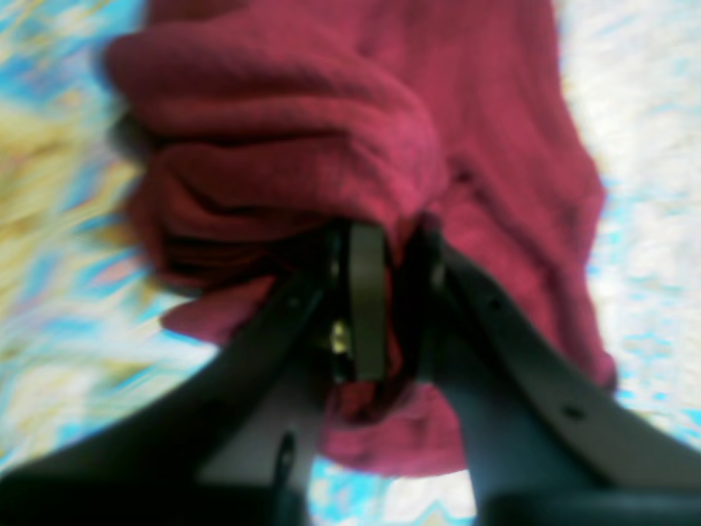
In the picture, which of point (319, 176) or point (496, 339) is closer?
point (496, 339)

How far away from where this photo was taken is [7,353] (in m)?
0.171

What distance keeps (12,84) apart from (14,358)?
112 millimetres

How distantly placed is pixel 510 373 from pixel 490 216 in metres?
0.138

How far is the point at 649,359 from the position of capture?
0.959 ft

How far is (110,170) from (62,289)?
2.15 inches

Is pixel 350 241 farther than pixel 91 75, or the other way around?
pixel 91 75

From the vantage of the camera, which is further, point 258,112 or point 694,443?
point 694,443

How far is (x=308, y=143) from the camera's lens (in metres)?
0.121

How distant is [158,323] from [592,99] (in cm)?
32.8

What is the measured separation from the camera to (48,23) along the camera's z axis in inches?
7.25

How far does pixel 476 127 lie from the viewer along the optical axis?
187 millimetres

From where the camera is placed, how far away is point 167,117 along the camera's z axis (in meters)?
0.141

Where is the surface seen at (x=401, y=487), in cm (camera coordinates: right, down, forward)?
(2.9, 12.4, 21.8)

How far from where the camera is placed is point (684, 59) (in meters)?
0.332

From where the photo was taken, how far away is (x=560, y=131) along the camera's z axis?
0.195m

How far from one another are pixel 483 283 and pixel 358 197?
0.146 feet

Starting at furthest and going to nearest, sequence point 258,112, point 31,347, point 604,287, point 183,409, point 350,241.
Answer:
point 604,287
point 31,347
point 258,112
point 350,241
point 183,409

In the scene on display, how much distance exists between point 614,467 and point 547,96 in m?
0.201

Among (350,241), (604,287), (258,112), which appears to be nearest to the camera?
(350,241)

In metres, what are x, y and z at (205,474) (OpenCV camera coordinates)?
(-0.016, 0.024, 0.047)

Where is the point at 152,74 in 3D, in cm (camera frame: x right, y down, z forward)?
(-6.4, -6.1, 13.7)

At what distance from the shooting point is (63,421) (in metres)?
0.174
